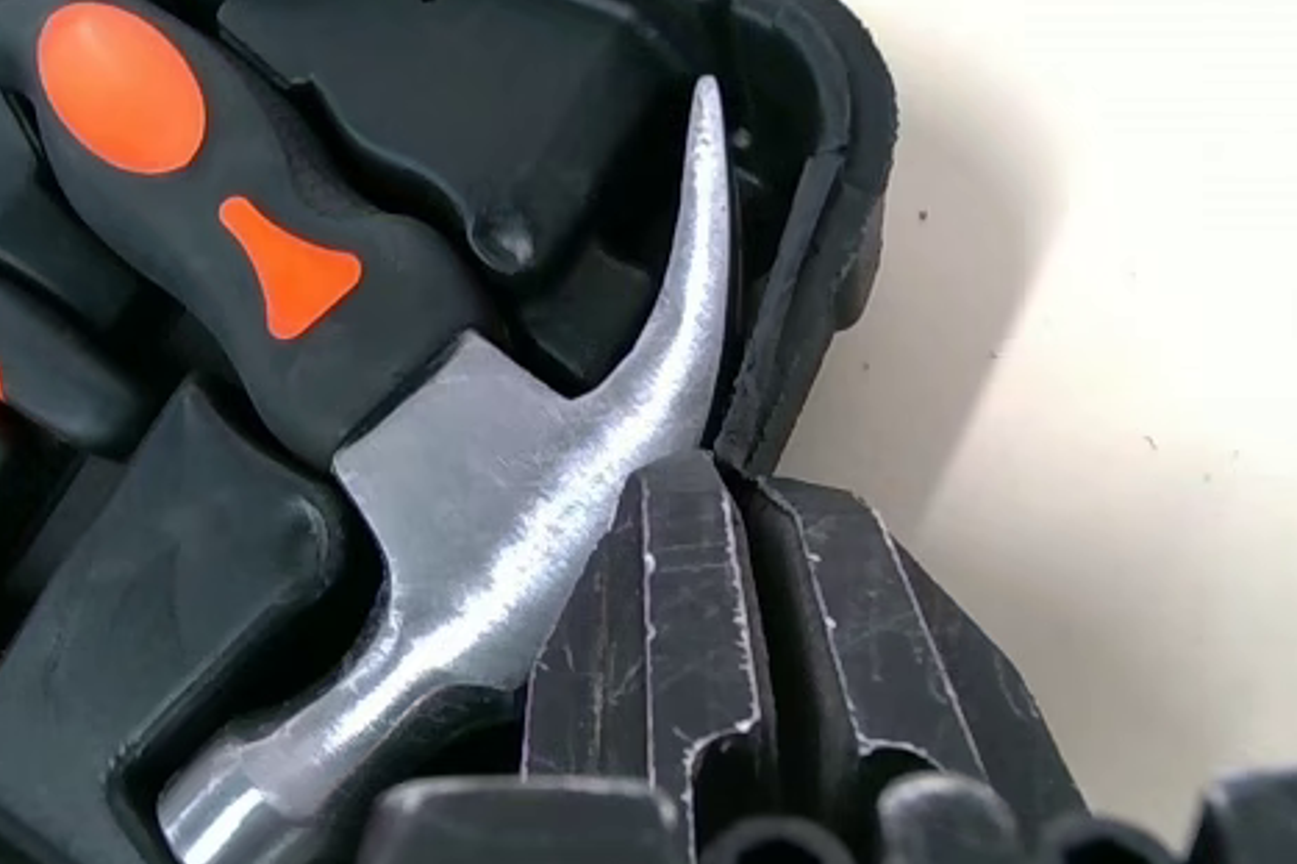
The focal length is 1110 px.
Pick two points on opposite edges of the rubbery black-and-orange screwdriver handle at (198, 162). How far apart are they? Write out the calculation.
Physical size ≈ 2.9 cm
Edge pixels: (114, 246), (272, 90)
Size in pixels = √((272 - 114)² + (246 - 90)²) = 222 px
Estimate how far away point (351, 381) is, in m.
0.126
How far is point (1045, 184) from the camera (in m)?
0.138
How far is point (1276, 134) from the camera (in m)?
0.135
